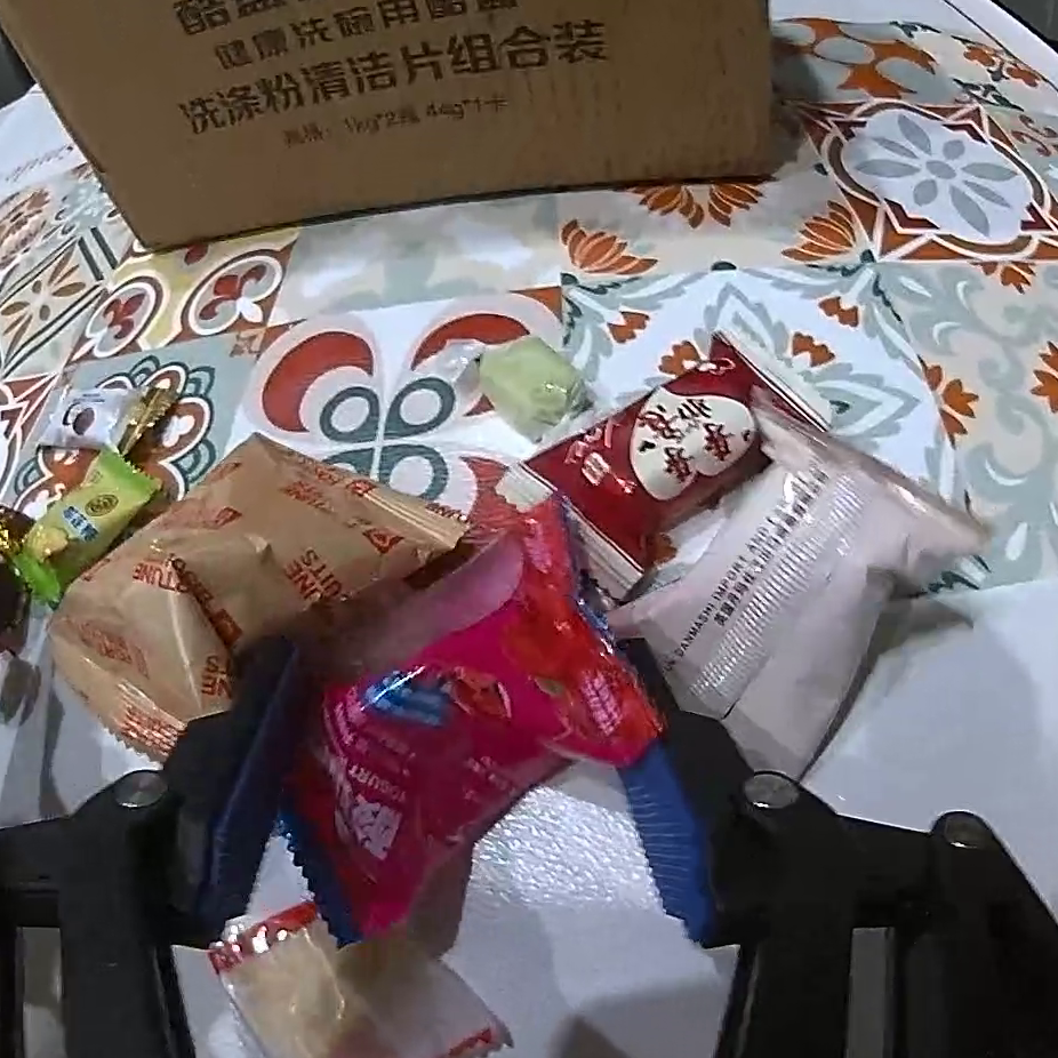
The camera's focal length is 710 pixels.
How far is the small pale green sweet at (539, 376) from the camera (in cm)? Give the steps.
Actual span ≈ 2.0 cm
Edge pixels: (497, 412), (564, 356)
Apparent span = √((564 − 497)² + (412 − 356)²) = 87 px
Depth = focal length × actual span / apparent span = 710 × 2.0 / 87 = 16.3 cm
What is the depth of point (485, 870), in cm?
11.1
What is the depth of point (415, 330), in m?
0.192
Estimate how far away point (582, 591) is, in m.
0.111
